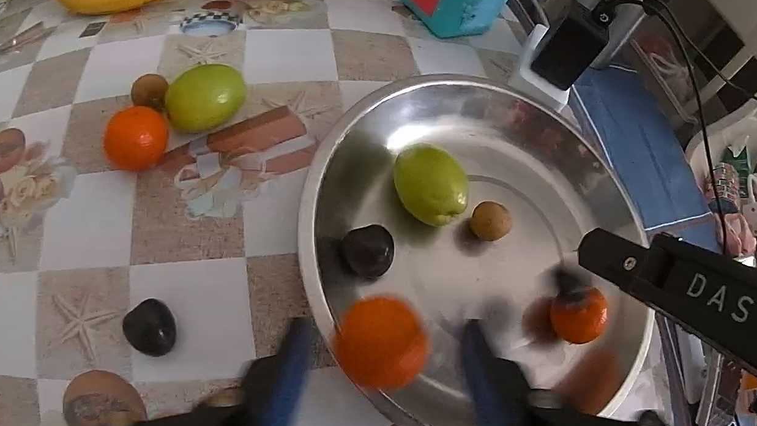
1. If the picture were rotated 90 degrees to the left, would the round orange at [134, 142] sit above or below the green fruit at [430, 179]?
Below
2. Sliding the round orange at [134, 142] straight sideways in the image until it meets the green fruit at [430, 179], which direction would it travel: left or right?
Right
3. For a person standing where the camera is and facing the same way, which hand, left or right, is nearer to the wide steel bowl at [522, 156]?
Right
